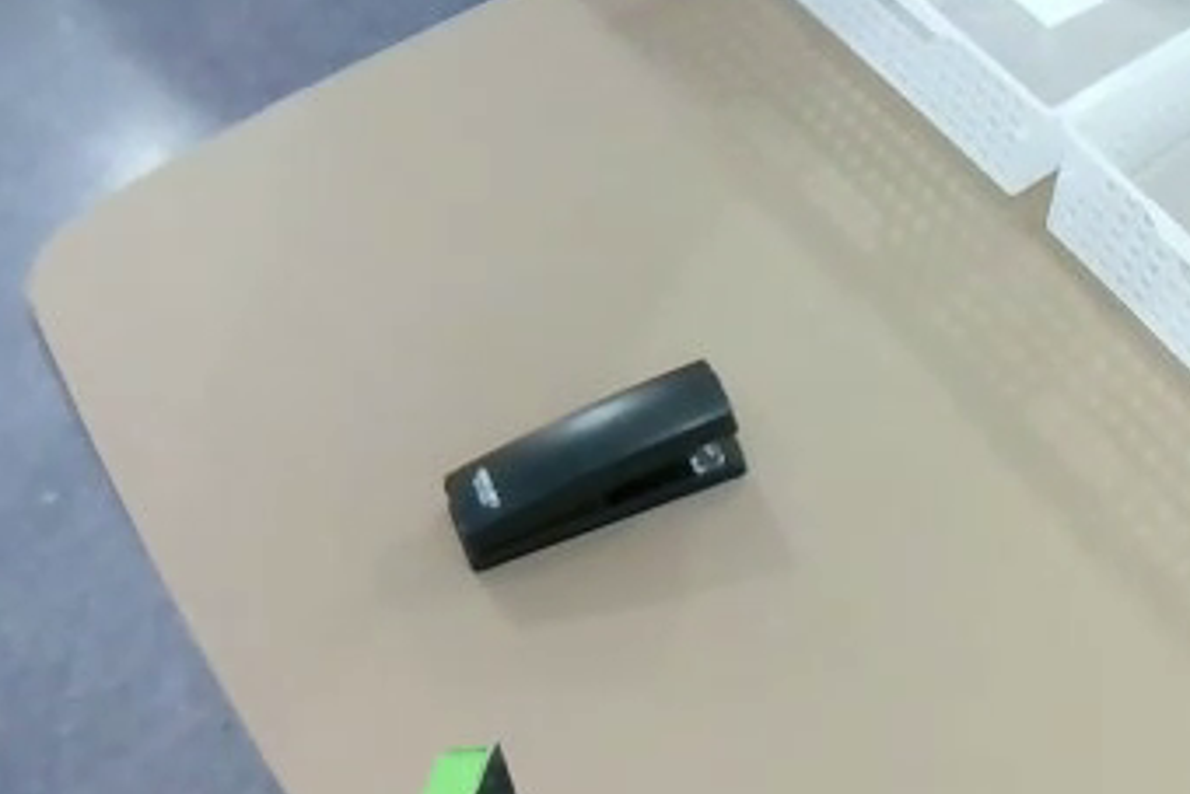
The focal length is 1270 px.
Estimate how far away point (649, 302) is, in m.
0.57
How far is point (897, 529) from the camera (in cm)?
52.2
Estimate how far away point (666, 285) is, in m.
0.57
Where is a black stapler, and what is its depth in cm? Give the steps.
Pixel: (645, 445)
Edges: (454, 514), (734, 413)
Apparent span = sqrt((734 - 454)^2 + (514 - 413)^2) = 298 px
Actual span ≈ 11.4 cm
Depth = focal length * actual span / apparent span = 1270 * 11.4 / 298 = 48.6 cm
